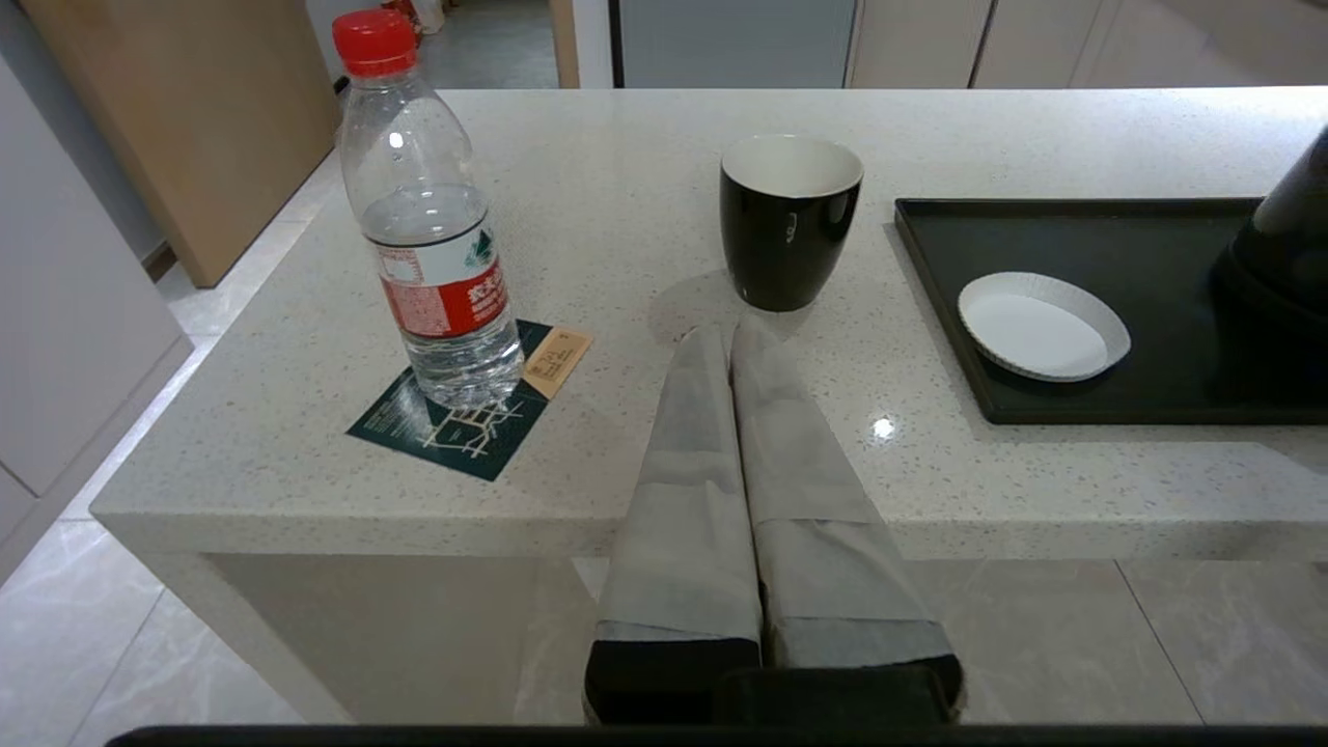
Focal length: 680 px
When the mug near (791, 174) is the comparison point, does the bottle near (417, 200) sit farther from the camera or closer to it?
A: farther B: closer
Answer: B: closer
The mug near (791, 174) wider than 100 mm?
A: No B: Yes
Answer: A: No
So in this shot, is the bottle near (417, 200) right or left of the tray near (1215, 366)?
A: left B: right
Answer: A: left
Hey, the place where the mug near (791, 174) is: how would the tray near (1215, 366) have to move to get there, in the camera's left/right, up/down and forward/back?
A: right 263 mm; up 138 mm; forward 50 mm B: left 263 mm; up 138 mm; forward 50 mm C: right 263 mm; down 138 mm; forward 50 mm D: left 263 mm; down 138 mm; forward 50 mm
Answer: B: left 263 mm; up 138 mm; forward 50 mm
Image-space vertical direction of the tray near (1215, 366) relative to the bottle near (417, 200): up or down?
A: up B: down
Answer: B: down
